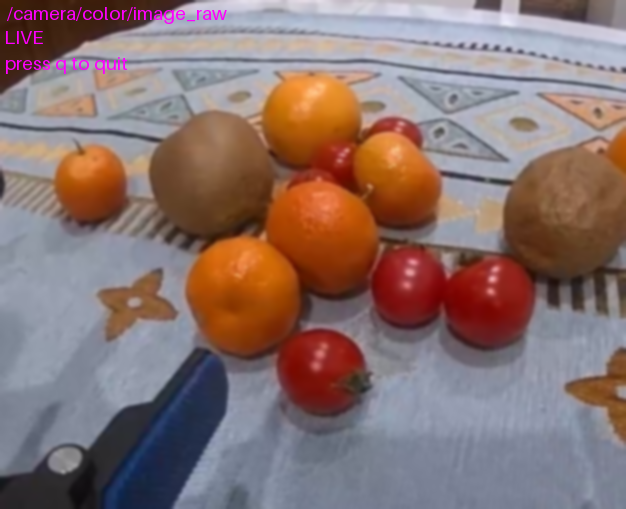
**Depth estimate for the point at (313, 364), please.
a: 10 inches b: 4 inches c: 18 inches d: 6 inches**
d

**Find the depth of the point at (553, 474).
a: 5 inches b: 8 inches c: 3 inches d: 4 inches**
a

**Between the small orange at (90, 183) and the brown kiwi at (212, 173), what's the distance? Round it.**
3 inches

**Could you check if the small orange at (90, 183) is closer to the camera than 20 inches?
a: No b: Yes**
b

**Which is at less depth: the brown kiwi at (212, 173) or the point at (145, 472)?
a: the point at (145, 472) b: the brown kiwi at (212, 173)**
a

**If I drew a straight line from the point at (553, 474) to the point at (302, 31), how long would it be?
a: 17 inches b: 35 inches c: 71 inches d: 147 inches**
a

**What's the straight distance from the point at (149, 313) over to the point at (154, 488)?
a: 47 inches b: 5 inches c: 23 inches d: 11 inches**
b

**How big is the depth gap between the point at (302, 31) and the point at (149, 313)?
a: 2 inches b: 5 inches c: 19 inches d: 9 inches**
d

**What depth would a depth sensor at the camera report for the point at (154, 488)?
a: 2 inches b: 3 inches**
b

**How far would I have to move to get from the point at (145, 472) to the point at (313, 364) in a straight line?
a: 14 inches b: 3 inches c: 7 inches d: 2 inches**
b

